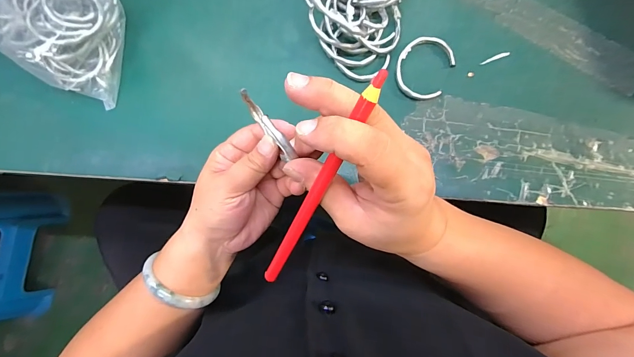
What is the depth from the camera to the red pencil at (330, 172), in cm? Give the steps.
Edge pixels: (385, 69), (265, 280)
Real span across the view ≈ 14.7 cm
Span in pixels = √((385 - 265)² + (280 - 69)²) = 243 px
Focal length ≈ 310 px
Depth = focal length × real span / span in pixels = 310 × 14.7 / 243 = 18.8 cm
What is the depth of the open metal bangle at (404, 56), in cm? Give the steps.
Edge pixels: (425, 36), (425, 100)
Real span across the view ≈ 6.6 cm
Span in pixels = 100 - 36 = 64 px
Depth = focal length × real span / span in pixels = 310 × 6.6 / 64 = 32.0 cm
